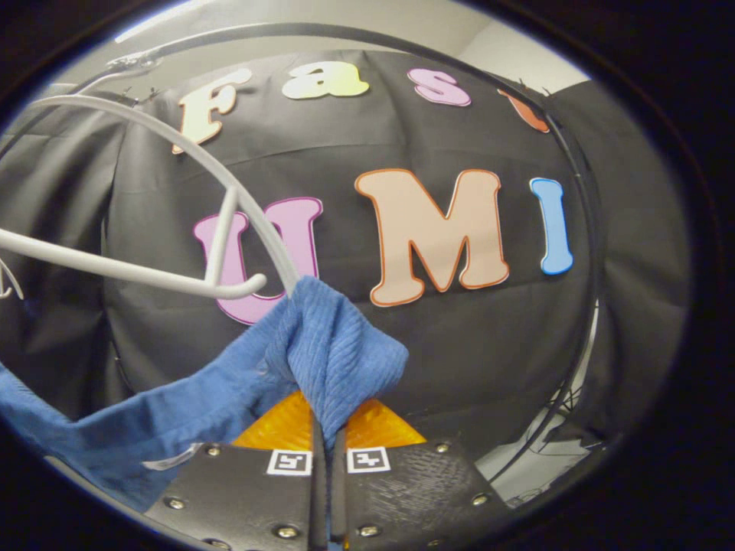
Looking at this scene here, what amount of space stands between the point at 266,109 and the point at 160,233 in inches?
17.70

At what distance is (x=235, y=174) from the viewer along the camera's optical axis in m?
0.43

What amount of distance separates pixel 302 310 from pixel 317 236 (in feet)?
1.13

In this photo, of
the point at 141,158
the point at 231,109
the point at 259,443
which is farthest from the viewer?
the point at 231,109

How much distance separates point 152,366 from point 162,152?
0.65m

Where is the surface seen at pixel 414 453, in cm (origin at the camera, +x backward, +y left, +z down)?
(-6.3, -2.0, 7.0)

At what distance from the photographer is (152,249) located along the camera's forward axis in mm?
412

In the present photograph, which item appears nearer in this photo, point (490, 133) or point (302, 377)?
point (302, 377)

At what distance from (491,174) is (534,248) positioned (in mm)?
228

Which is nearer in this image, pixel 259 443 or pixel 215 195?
pixel 259 443

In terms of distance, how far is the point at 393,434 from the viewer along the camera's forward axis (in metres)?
0.09

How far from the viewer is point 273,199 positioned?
17.35 inches

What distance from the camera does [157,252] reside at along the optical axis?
41.7 centimetres

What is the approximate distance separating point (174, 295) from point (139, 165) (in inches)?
16.25

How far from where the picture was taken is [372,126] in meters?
0.47

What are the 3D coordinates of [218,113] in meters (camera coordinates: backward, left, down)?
(-0.432, 0.374, -0.514)

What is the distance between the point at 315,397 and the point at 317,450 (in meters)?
0.03

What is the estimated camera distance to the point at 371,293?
0.46 m

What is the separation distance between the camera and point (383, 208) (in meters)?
0.45

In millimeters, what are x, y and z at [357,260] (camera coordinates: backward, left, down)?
(-458, 17, -32)

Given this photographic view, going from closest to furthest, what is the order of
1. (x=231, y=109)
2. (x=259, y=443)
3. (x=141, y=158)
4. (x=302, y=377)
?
(x=259, y=443)
(x=302, y=377)
(x=141, y=158)
(x=231, y=109)

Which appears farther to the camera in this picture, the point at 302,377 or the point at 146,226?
the point at 146,226

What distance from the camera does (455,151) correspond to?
1.574ft
